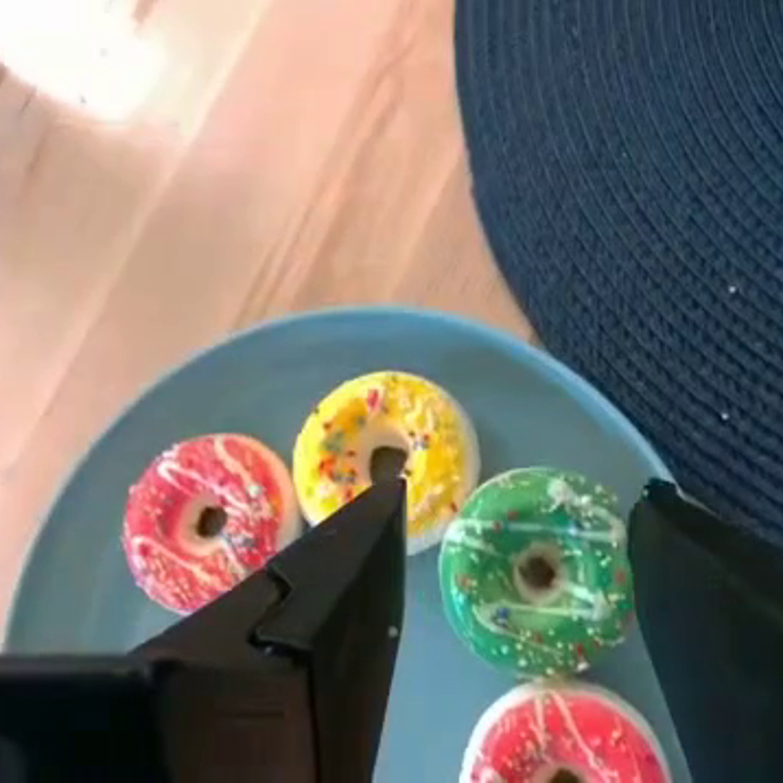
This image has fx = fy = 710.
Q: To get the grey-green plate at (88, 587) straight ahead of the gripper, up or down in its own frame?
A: Down.
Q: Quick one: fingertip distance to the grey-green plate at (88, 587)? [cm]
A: 15 cm.
